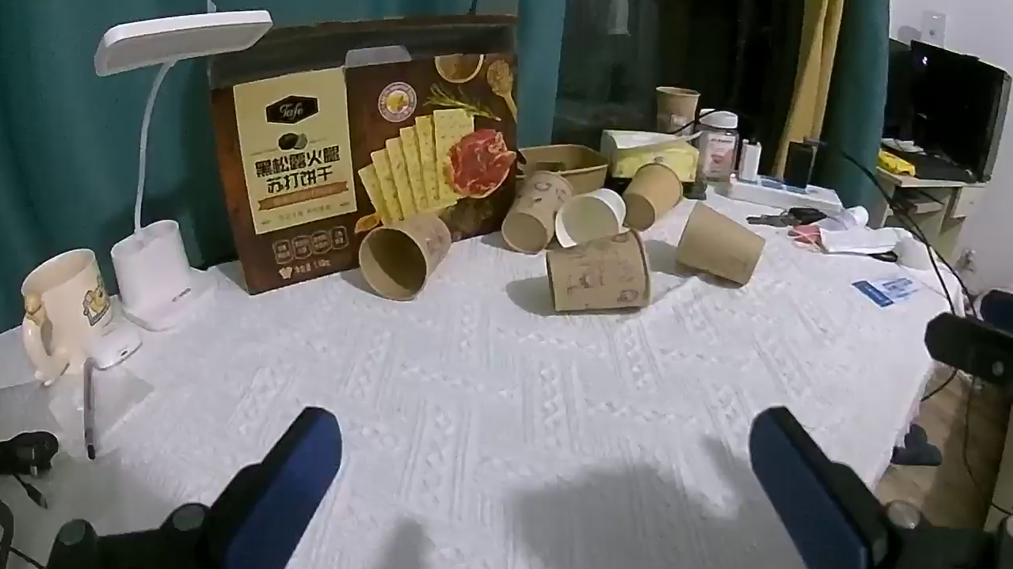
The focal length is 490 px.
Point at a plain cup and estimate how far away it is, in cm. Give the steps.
Pixel: (652, 192)
Edges: (632, 179), (665, 213)
Span in the image = √((665 - 632)² + (213 - 179)²) = 47 px
Real span ≈ 6.0 cm
Distance = focal length × real span / span in the image = 490 × 6.0 / 47 = 62.6 cm
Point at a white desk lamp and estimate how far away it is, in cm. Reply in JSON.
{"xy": [159, 285], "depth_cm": 38.7}
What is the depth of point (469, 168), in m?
0.532
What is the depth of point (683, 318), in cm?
44.1
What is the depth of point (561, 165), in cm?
70.6
